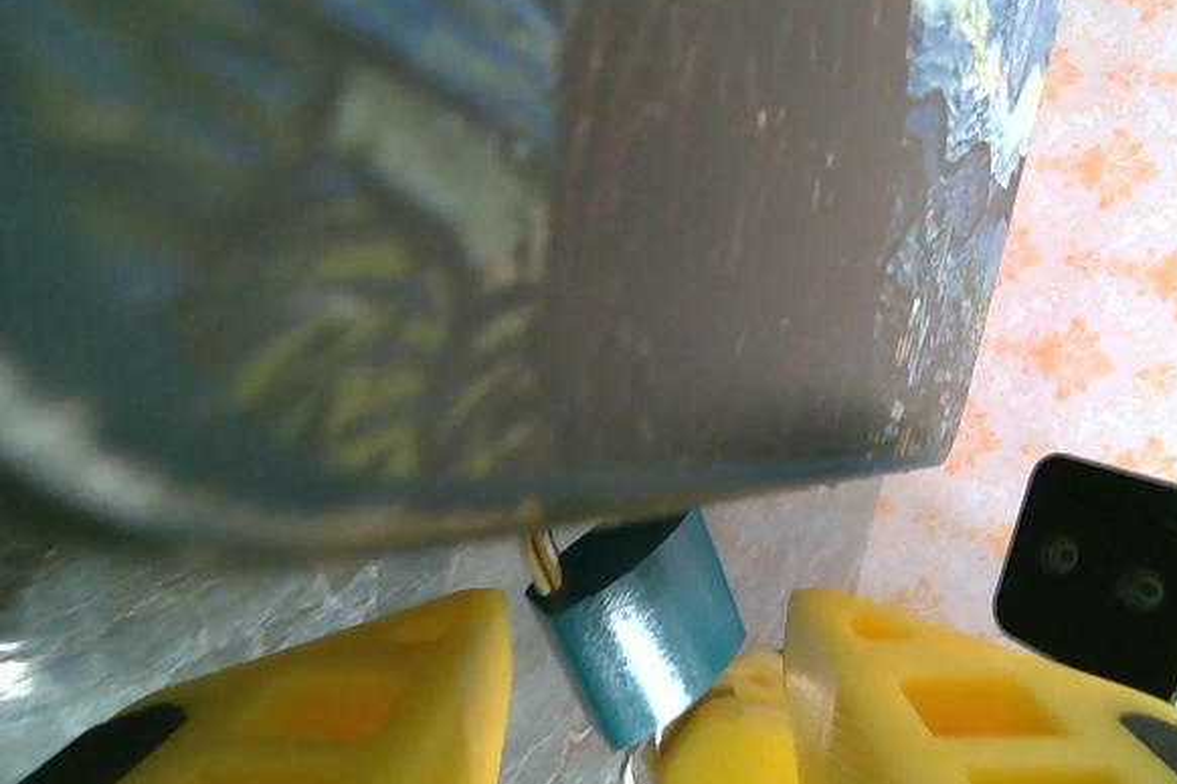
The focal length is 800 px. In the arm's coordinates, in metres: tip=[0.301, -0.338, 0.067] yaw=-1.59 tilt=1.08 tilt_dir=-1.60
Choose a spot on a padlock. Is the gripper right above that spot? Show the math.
Padlock: pixel (636, 605)
Going straight down, the gripper lands at: (602, 609)
Gap right in the image ≈ 0.004 m
Gap up in the image ≈ -0.002 m
Image right, in the arm's axes = (cos(yaw), sin(yaw)) = (cos(-1.59), sin(-1.59)) = (-0.019, -1.000)
Image up, in the arm's axes = (-sin(yaw), cos(yaw)) = (1.000, -0.019)
Move = gap right * image right + gap up * image up = 0.004 * (-0.019, -1.000) + (-0.002) * (1.000, -0.019) = (-0.002, -0.004) m
Goal = tip + move = (0.301, -0.338) + (-0.002, -0.004) = (0.299, -0.342) m
Length of the move = sqrt((-0.002)^2 + (-0.004)^2) = 0.004 m
Lined up (within 0.02 m)? 0.004 < 0.02, so yes
